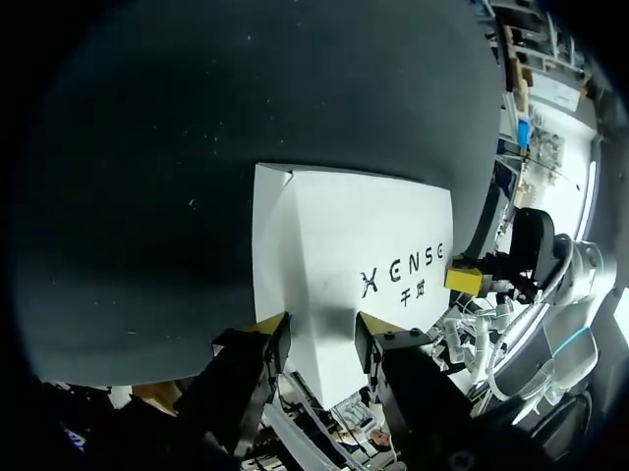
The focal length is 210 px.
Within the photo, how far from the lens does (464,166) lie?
298 mm

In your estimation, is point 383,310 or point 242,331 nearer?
point 242,331

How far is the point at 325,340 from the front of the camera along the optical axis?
0.350 feet

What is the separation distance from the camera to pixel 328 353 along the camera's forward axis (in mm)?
108

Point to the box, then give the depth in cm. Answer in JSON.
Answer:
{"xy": [344, 256], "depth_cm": 11.2}

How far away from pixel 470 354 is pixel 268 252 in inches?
68.54

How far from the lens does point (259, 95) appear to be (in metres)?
0.094

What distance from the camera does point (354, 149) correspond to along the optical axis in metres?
0.150

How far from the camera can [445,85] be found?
0.179 meters

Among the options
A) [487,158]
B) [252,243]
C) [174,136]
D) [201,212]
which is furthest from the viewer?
[487,158]

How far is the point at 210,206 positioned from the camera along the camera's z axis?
0.354 ft

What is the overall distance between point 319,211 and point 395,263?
74 millimetres

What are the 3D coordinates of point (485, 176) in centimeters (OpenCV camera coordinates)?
(44.5, -18.3, 42.1)

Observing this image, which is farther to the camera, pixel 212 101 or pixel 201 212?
pixel 201 212

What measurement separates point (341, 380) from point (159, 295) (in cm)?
13.6

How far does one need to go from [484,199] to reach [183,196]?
28.15 inches

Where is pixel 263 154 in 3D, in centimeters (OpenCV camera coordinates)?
(-3.6, -5.3, 11.4)

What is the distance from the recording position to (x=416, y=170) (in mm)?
210
